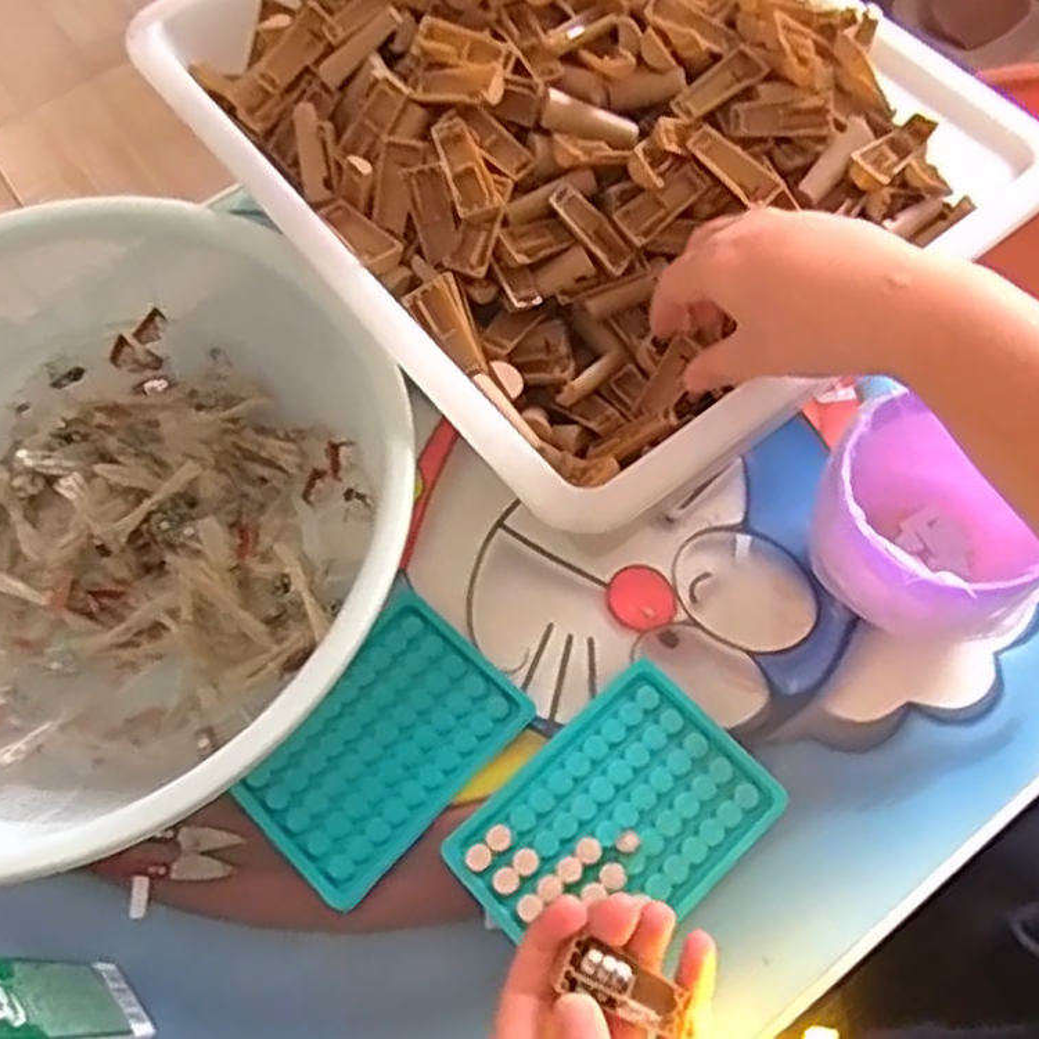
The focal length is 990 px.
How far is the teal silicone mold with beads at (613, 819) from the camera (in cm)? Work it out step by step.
Edges: (504, 934), (721, 727)
Actual span ≈ 13.5 cm
Span in the image = √((721 - 504)² + (934 - 727)²) = 300 px
Depth = focal length · actual span / span in the image = 990 · 13.5 / 300 = 44.5 cm
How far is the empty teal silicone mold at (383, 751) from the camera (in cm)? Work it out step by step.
Edges: (474, 646), (278, 852)
Actual span ≈ 13.9 cm
Span in the image = √((474 - 278)² + (852 - 646)²) = 284 px
Depth = focal length · actual span / span in the image = 990 · 13.9 / 284 = 48.5 cm
